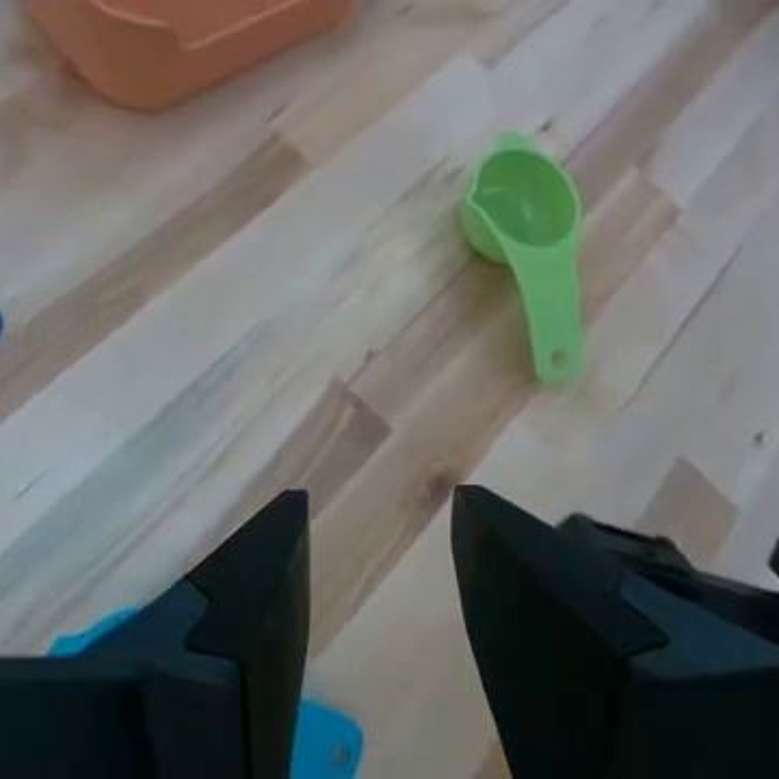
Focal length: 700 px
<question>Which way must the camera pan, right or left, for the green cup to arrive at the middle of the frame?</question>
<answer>right</answer>
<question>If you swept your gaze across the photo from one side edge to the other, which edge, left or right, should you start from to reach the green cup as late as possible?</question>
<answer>left</answer>
